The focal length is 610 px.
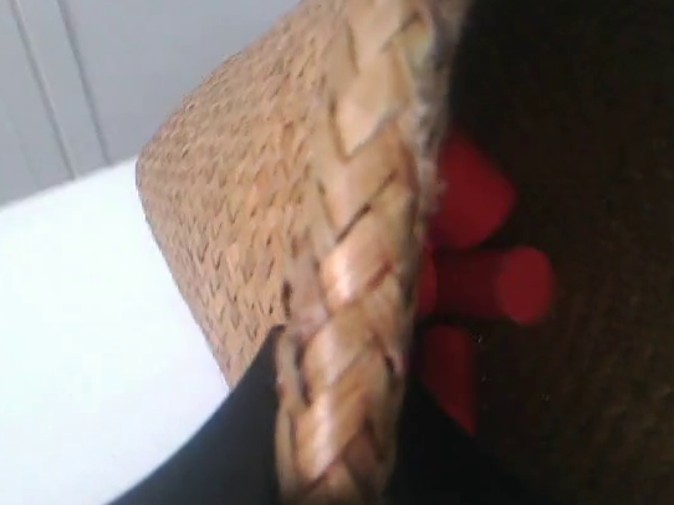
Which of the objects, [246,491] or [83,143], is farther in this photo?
[83,143]

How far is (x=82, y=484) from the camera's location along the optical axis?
0.43m

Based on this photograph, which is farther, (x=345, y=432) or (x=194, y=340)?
(x=194, y=340)

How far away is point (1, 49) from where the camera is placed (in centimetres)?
52.9

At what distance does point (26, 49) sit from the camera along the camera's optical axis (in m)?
0.54

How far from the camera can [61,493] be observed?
422mm

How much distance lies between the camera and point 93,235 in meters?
0.62

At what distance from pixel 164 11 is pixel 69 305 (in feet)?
0.97

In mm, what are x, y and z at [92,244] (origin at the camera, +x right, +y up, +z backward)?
(-244, 8, -607)

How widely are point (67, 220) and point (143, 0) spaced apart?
238mm

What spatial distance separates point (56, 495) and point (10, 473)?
0.131 feet

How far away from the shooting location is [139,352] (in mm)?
505

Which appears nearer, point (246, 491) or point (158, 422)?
point (246, 491)

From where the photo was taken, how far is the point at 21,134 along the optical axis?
587mm

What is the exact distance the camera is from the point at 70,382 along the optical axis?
0.48 m

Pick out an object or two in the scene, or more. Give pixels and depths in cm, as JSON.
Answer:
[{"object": "pale wall", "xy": [111, 47], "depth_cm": 58.2}]

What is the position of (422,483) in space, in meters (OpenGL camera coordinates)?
(0.009, -0.025, -0.070)

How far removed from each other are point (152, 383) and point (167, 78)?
0.33 metres
